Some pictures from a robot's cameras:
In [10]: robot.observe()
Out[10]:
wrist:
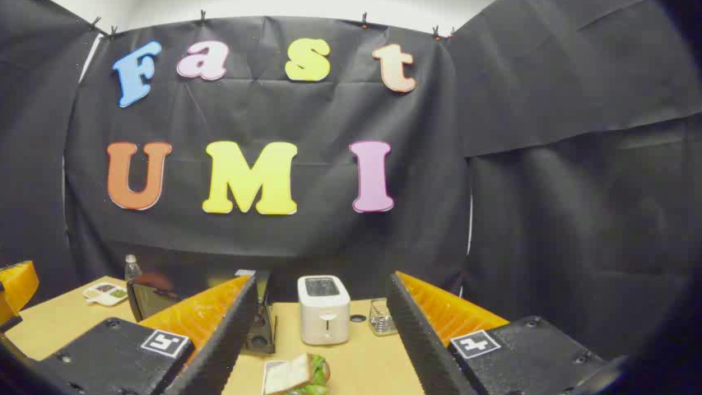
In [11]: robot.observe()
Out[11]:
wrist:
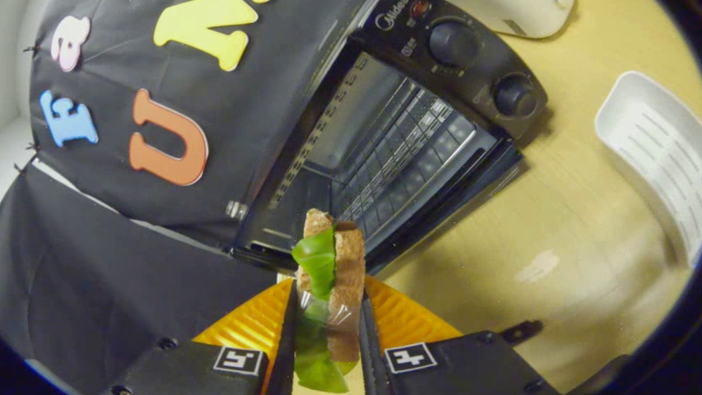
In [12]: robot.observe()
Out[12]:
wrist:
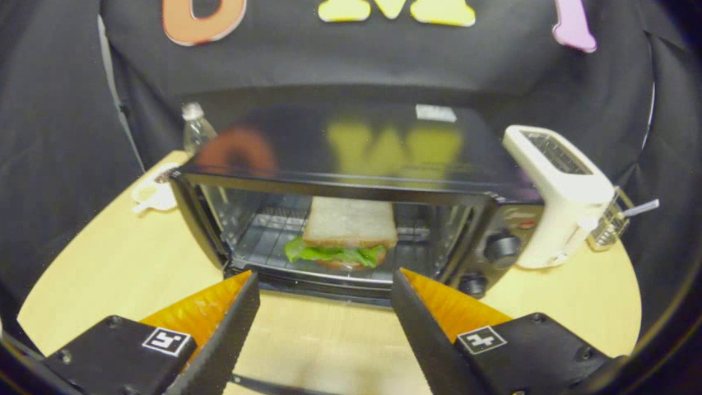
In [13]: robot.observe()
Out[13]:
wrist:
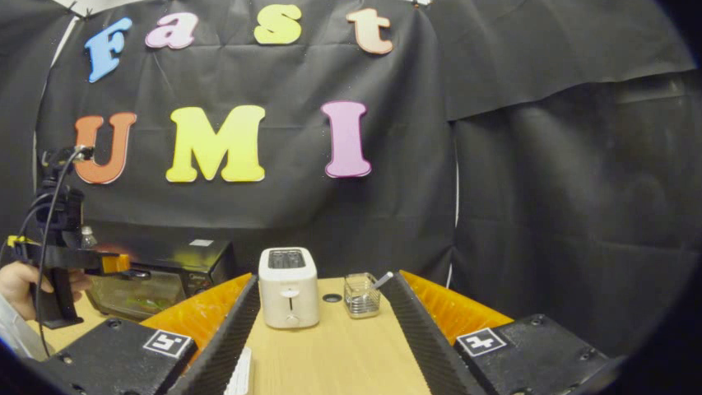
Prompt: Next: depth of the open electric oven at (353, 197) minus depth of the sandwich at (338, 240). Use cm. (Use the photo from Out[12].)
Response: approximately -11.4 cm

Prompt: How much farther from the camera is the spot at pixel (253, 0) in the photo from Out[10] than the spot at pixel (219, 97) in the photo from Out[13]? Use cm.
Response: 14.0 cm

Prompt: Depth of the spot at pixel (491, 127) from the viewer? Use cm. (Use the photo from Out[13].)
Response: approximately 81.8 cm

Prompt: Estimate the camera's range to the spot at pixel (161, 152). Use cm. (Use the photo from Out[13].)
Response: approximately 74.9 cm

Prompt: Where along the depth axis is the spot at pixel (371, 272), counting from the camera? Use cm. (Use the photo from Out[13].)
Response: approximately 97.9 cm

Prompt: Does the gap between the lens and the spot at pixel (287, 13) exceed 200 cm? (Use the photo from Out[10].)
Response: no

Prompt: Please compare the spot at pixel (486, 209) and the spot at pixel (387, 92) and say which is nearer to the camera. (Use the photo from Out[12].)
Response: the spot at pixel (486, 209)

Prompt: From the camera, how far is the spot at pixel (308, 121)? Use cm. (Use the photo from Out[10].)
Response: approximately 100.2 cm

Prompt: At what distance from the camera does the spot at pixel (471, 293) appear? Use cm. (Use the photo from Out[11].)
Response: approximately 20.4 cm

